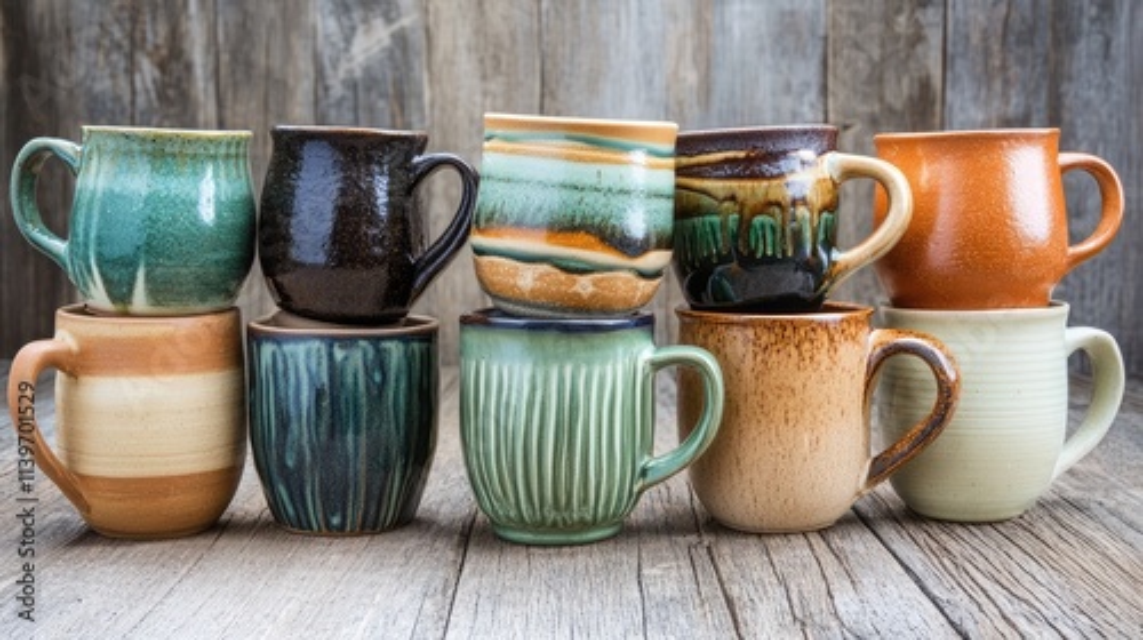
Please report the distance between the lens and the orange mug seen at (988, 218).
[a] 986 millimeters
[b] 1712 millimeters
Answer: [a] 986 millimeters
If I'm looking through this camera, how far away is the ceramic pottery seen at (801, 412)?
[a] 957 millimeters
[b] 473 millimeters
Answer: [a] 957 millimeters
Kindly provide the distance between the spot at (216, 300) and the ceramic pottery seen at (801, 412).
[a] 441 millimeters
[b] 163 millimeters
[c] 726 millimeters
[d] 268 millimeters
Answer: [d] 268 millimeters
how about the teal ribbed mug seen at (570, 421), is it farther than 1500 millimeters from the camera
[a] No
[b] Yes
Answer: [a] No
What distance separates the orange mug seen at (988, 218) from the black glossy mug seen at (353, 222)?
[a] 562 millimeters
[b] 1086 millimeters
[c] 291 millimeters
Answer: [c] 291 millimeters
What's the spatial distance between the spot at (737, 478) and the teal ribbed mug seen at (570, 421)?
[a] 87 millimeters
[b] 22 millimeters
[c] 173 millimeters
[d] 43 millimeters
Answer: [a] 87 millimeters
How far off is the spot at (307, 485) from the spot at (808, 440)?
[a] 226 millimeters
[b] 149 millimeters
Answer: [a] 226 millimeters
